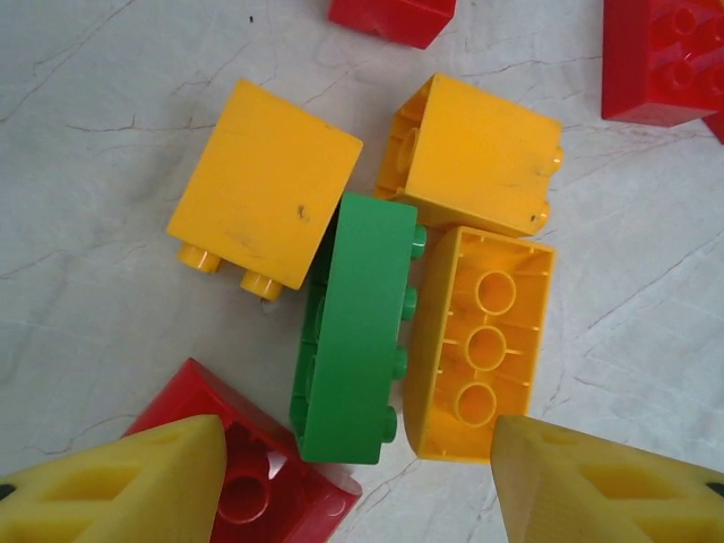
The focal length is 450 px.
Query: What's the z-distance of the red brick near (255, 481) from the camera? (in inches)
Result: 4.5 in
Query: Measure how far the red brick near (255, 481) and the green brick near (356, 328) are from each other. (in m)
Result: 0.049 m
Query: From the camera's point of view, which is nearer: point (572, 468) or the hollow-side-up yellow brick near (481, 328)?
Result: point (572, 468)
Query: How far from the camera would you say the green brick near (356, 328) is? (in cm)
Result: 10.5 cm
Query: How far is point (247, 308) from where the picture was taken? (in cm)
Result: 12.9 cm
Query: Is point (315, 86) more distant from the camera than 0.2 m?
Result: no
